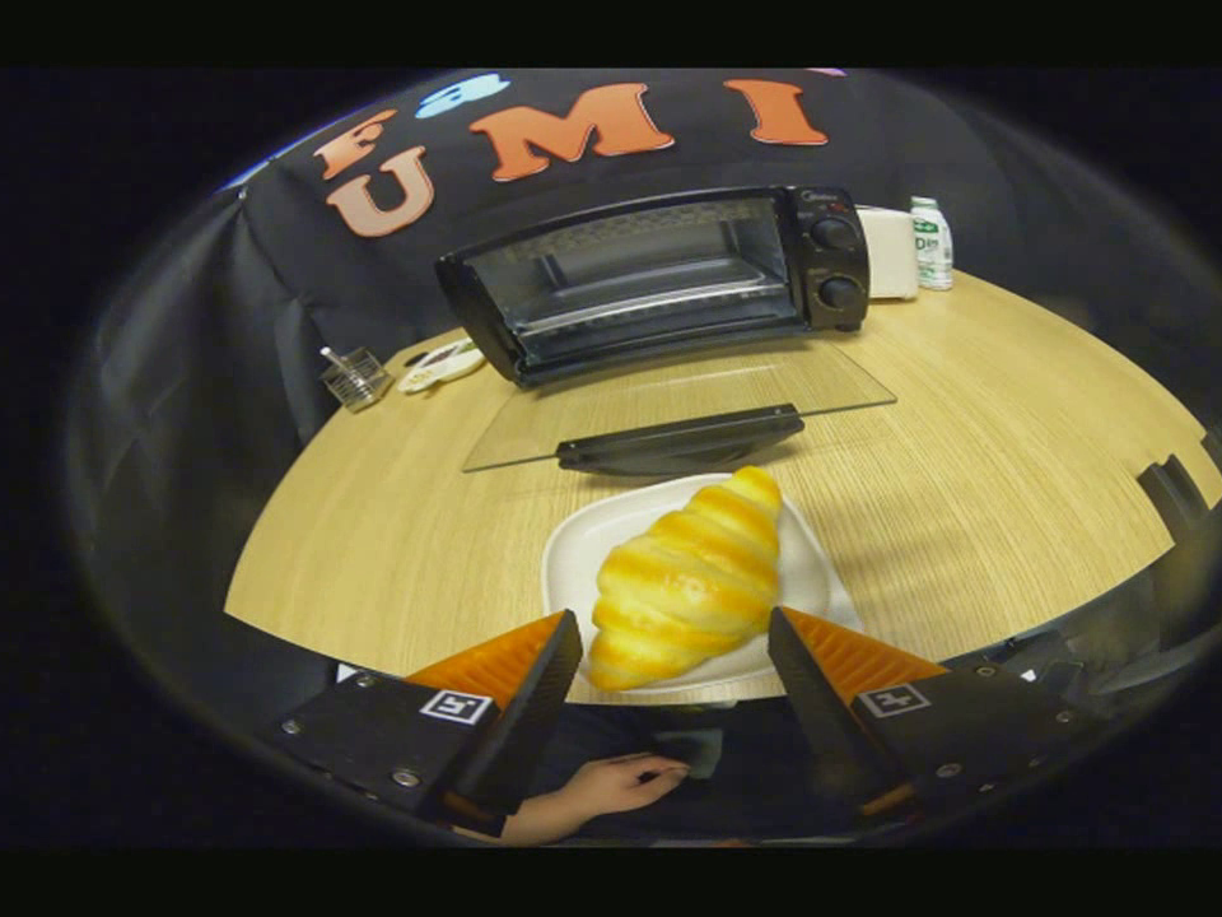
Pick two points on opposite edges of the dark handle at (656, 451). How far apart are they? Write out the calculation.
Physical size ≈ 14.8 cm
Endpoints: (561, 468), (803, 425)
Apparent size = sqrt((803 - 561)^2 + (468 - 425)^2) = 246 px
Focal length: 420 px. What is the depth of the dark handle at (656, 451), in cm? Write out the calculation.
Depth = focal length * physical size / apparent size = 420 * 14.8 / 246 = 25.3 cm
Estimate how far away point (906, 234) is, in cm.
34.0
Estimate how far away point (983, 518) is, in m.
0.184
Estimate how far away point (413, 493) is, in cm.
33.0
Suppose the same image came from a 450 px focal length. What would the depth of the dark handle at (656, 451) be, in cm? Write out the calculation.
Depth = focal length * physical size / apparent size = 450 * 14.8 / 246 = 27.1 cm
